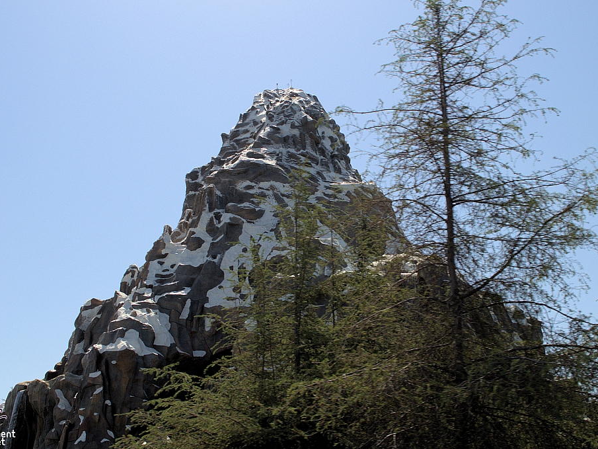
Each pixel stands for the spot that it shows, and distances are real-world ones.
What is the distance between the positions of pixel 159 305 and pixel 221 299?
100 inches

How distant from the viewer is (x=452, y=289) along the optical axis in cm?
464

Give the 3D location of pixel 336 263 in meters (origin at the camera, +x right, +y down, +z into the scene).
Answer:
(0.44, 0.46, 6.47)

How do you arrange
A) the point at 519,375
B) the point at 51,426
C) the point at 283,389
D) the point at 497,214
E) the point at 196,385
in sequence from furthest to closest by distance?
the point at 51,426 > the point at 196,385 > the point at 283,389 > the point at 497,214 > the point at 519,375

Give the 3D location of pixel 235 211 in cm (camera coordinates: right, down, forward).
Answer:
(-292, -61, 2505)

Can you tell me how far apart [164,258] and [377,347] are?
20.3m

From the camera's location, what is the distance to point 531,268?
174 inches

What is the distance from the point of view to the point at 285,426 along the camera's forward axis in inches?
218

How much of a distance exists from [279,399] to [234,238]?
18.8 m

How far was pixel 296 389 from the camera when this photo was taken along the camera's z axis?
4.61 m

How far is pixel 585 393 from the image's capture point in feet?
12.6

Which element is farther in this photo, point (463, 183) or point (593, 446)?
point (463, 183)

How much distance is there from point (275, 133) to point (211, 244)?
26.5ft

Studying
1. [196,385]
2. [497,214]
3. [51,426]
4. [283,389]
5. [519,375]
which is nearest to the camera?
[519,375]

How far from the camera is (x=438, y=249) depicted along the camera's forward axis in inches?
189

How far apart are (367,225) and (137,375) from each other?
1673 centimetres

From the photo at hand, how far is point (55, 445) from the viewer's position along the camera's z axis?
20077mm

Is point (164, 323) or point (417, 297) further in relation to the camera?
point (164, 323)

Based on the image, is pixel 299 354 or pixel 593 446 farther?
pixel 299 354

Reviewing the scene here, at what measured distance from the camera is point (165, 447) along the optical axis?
597 cm

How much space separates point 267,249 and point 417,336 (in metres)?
17.7

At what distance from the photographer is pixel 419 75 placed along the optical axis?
17.5ft

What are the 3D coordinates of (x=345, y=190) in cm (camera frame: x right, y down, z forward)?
(53, -40, 626)
